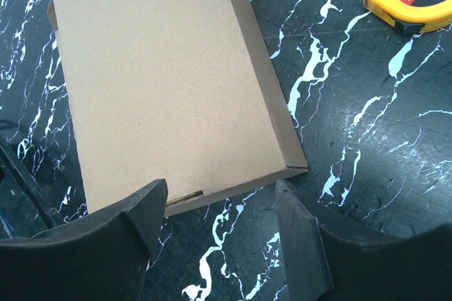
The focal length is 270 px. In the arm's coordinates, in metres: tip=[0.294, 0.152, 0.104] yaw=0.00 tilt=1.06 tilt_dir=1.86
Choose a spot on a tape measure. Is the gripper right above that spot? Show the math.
Tape measure: pixel (416, 15)
Spot straight below the gripper: (241, 185)
Gap right in the image: about 0.107 m
Gap up in the image: about 0.104 m
Image right, in the arm's axes = (cos(yaw), sin(yaw)) = (cos(0.00), sin(0.00)) = (1.000, 0.000)
Image up, in the arm's axes = (-sin(yaw), cos(yaw)) = (0.000, 1.000)
Move = gap right * image right + gap up * image up = 0.107 * (1.000, 0.000) + 0.104 * (0.000, 1.000) = (0.107, 0.104) m
Goal = tip + move = (0.294, 0.152) + (0.107, 0.104) = (0.401, 0.256) m
Distance to move = sqrt(0.107^2 + 0.104^2) = 0.149 m
Lined up (within 0.02 m)? 0.149 >= 0.02, so no
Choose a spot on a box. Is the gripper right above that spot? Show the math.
Box: pixel (182, 119)
Spot straight below the gripper: (241, 185)
Gap right in the image: about -0.044 m
Gap up in the image: about 0.048 m
Image right, in the arm's axes = (cos(yaw), sin(yaw)) = (cos(0.00), sin(0.00)) = (1.000, 0.000)
Image up, in the arm's axes = (-sin(yaw), cos(yaw)) = (0.000, 1.000)
Move = gap right * image right + gap up * image up = -0.044 * (1.000, 0.000) + 0.048 * (0.000, 1.000) = (-0.044, 0.048) m
Goal = tip + move = (0.294, 0.152) + (-0.044, 0.048) = (0.250, 0.200) m
Distance to move = sqrt((-0.044)^2 + 0.048^2) = 0.065 m
Lined up (within 0.02 m)? 0.065 >= 0.02, so no
